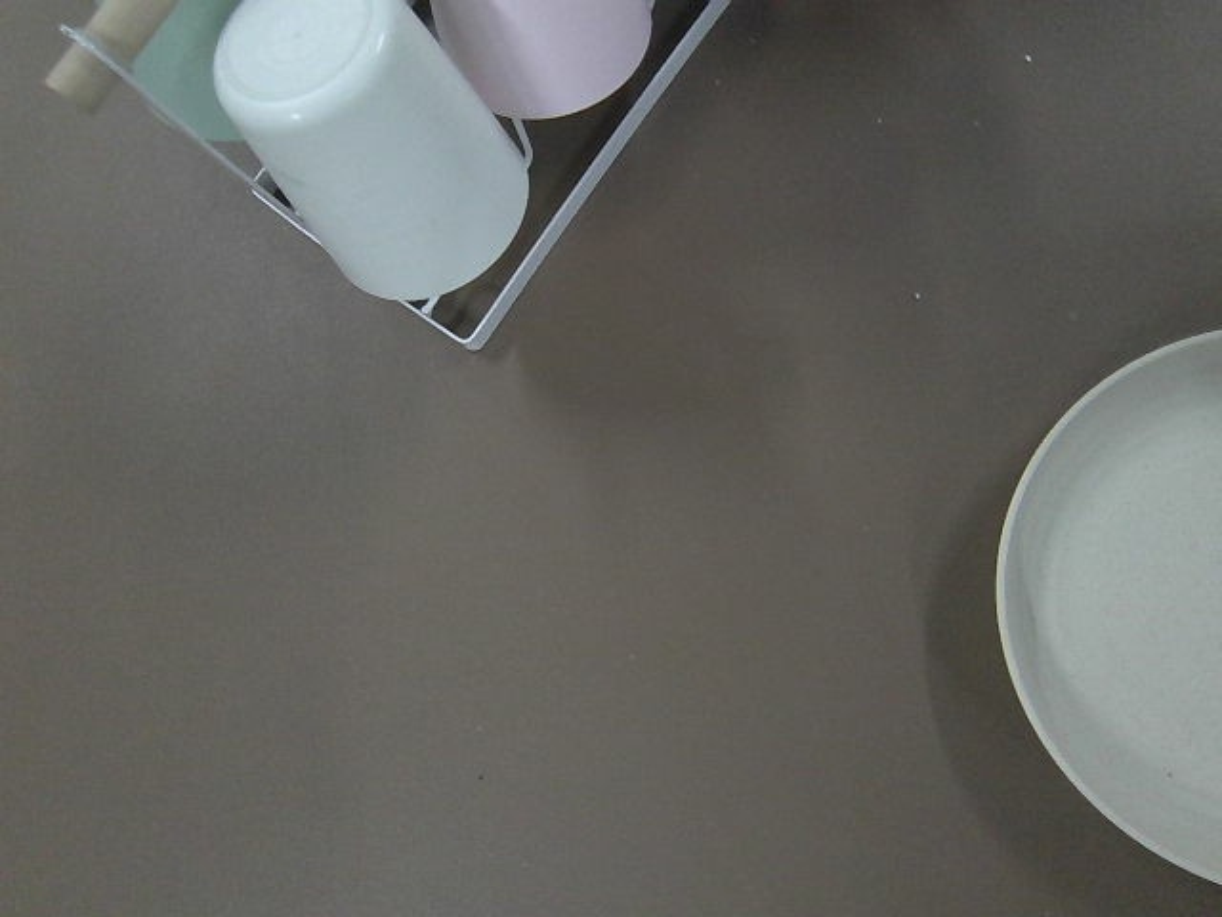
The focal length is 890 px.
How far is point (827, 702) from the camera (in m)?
0.348
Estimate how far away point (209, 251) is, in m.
0.418
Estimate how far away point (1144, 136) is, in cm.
35.7
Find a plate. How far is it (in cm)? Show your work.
Position in the image: (1110, 562)
Opposite edges: (1109, 379), (1109, 816)
Apparent size = 816 − 379 = 437 px
Actual size ≈ 15.3 cm
Distance from the camera = focal length × actual size ÷ apparent size = 890 × 15.3 ÷ 437 = 31.2 cm
